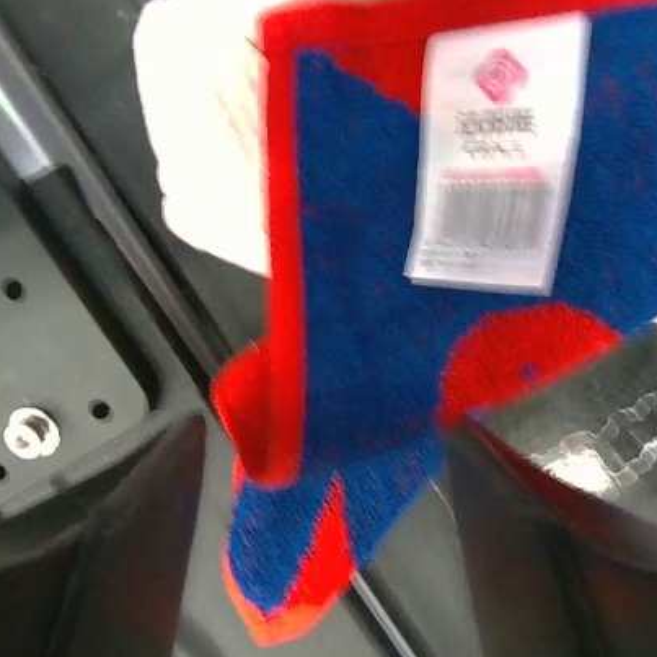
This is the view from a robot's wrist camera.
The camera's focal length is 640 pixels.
<question>More than 4.2 cm wide: is that true of the white tag?
Options: No | Yes</question>
<answer>No</answer>
<question>What length does the white tag have?
Options: 5 cm | 3 cm</question>
<answer>5 cm</answer>
<question>How far away does the white tag sit from the point where this was shot?
Options: 4 cm | 12 cm | 22 cm | 7 cm</question>
<answer>12 cm</answer>
